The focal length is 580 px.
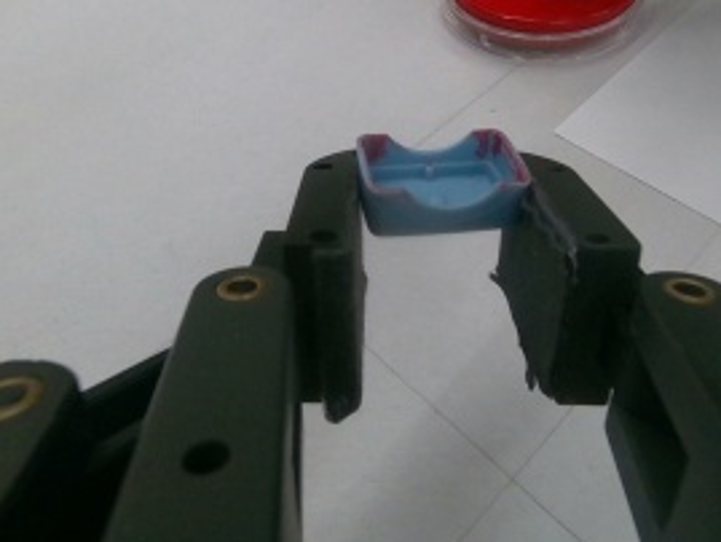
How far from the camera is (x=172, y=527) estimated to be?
46 mm

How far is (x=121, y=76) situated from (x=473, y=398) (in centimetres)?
19.1

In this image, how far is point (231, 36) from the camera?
24.6 centimetres

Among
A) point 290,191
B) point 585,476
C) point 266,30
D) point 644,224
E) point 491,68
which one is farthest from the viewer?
point 266,30

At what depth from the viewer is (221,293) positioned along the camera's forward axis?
0.251 feet

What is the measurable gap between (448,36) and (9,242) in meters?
0.17

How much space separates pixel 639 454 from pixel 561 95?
159mm

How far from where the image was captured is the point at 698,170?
17.7cm

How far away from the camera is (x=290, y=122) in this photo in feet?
0.70

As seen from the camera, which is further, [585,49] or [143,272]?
[585,49]

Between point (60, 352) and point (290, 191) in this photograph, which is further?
point (290, 191)

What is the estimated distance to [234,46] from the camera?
241 mm

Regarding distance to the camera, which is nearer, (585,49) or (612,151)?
(612,151)

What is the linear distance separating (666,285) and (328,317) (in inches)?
1.79

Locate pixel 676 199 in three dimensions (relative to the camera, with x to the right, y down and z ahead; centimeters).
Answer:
(9.7, -2.2, 17.2)

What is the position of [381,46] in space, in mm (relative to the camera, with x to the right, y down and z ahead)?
(9, -90, 230)

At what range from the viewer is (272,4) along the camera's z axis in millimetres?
256

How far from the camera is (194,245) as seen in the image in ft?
0.61

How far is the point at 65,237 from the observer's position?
194 mm

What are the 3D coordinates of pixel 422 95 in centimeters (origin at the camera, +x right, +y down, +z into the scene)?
(2.3, -6.5, 21.2)

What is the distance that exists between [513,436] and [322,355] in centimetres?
7.7

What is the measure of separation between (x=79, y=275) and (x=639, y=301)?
166 millimetres

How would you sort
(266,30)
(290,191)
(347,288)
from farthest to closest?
(266,30) → (290,191) → (347,288)
